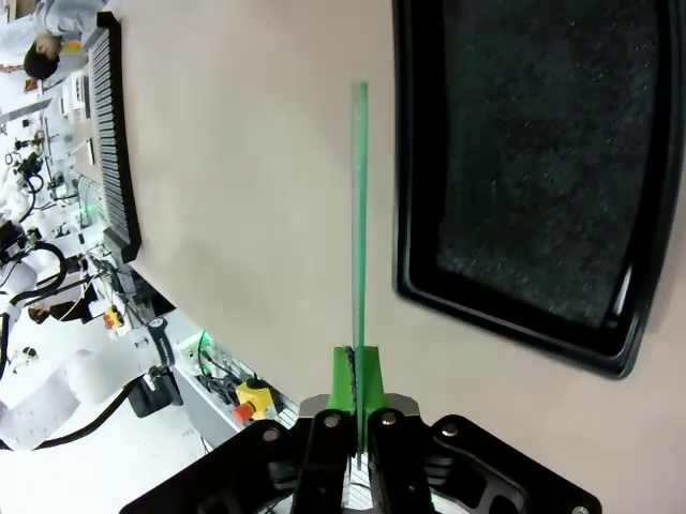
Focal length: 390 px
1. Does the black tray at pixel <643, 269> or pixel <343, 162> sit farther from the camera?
Pixel <343, 162> is the more distant one.
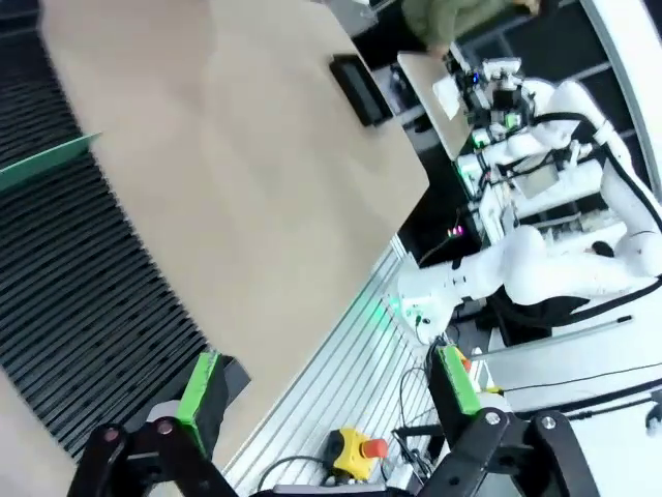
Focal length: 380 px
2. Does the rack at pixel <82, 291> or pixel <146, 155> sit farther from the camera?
Pixel <146, 155> is the more distant one.
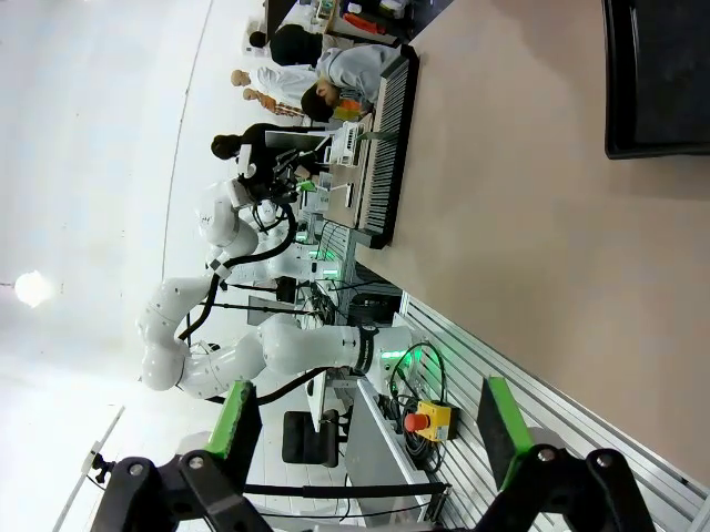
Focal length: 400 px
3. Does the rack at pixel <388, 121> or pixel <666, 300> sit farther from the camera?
The rack at pixel <388, 121> is the more distant one.
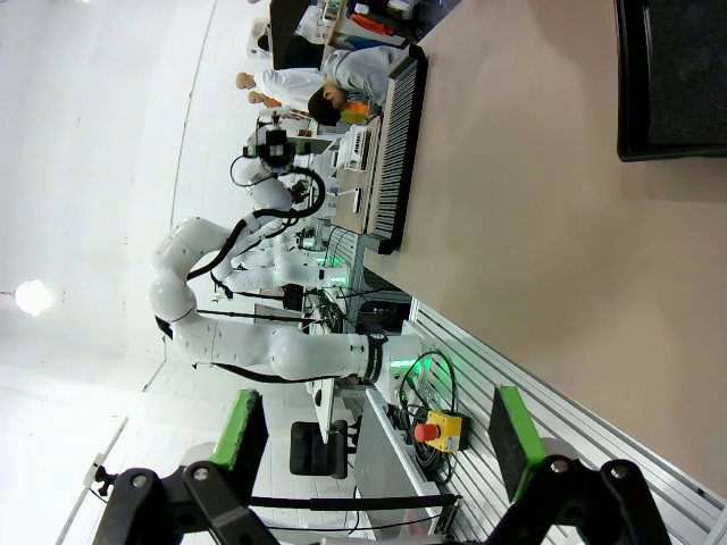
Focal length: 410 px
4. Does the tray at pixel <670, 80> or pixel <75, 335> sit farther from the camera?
Pixel <75, 335> is the more distant one.
